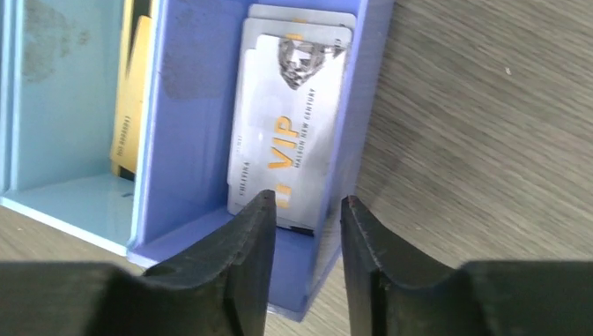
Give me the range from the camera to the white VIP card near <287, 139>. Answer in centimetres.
18.5 cm.
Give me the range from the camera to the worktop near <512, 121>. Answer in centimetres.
16.6 cm.
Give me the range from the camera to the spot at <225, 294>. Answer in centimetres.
6.2 cm.
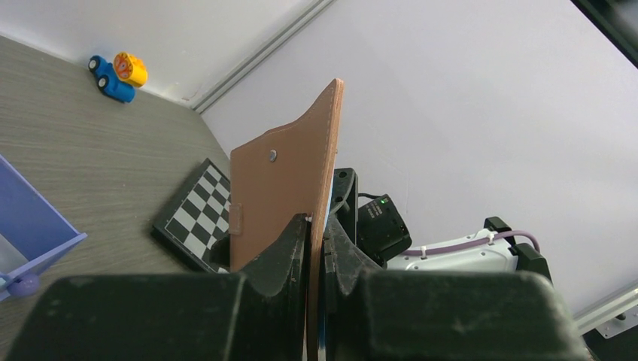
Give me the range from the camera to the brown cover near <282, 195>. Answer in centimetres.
16.7 cm.
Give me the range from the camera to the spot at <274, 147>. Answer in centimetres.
18.0 cm.
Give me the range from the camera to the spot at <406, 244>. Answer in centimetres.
38.4 cm.
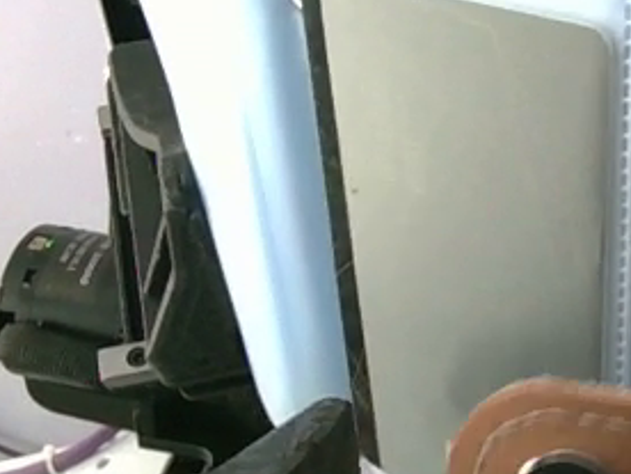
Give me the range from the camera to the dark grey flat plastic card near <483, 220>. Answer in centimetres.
12.6 cm.
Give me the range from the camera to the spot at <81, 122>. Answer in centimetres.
72.1 cm.
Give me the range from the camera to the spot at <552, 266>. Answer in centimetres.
11.8 cm.
